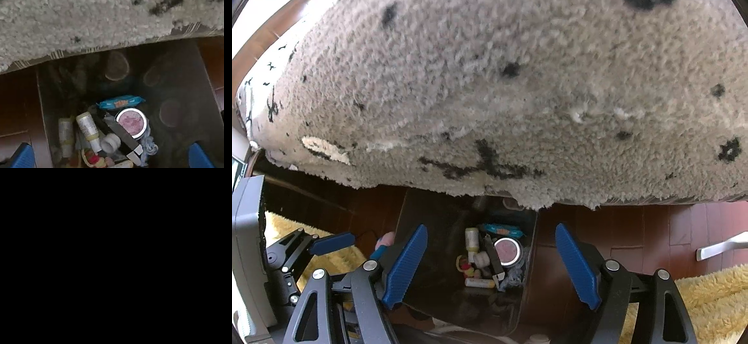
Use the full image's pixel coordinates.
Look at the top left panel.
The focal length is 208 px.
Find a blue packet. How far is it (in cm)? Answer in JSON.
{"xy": [120, 103], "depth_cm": 40.7}
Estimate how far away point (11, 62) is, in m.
0.155
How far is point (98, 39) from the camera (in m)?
0.172
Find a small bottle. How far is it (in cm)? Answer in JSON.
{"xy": [87, 128], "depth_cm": 39.6}
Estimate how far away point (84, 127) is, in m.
0.398
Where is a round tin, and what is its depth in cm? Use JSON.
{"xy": [131, 122], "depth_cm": 40.9}
